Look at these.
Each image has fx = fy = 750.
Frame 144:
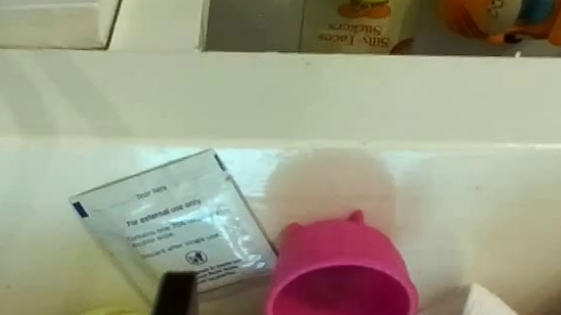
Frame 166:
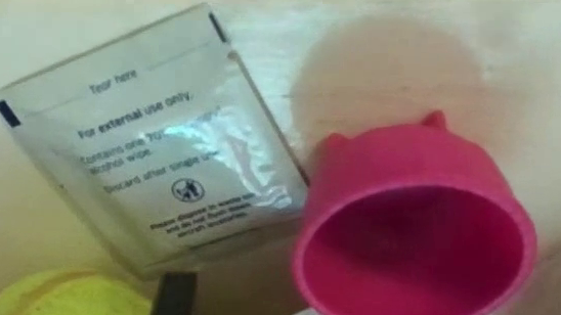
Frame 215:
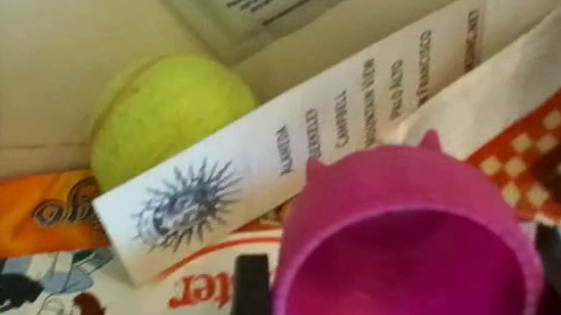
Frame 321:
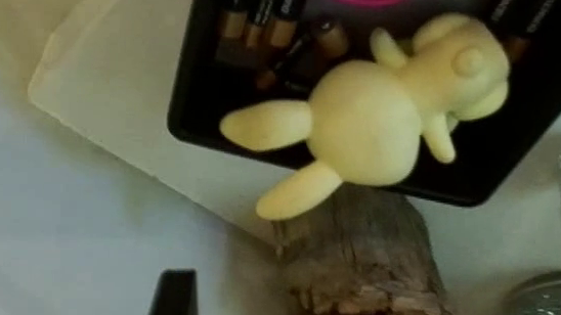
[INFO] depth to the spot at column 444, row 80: 13.4 inches.
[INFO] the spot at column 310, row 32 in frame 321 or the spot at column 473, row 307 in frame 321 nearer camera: The spot at column 310, row 32 in frame 321.
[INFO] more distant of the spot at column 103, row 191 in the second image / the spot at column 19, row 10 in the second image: The spot at column 103, row 191 in the second image.
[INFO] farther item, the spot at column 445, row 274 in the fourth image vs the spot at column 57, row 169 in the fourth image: The spot at column 445, row 274 in the fourth image.
